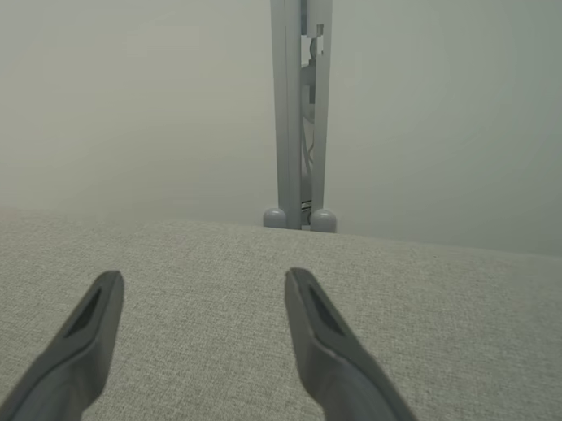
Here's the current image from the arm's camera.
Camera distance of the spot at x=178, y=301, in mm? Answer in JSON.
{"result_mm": 261}

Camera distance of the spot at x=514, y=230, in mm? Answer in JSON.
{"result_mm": 593}

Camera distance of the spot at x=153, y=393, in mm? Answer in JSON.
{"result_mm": 192}

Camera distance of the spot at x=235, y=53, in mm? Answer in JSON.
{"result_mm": 569}

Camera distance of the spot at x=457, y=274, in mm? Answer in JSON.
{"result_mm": 304}

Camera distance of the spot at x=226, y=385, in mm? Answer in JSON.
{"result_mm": 199}

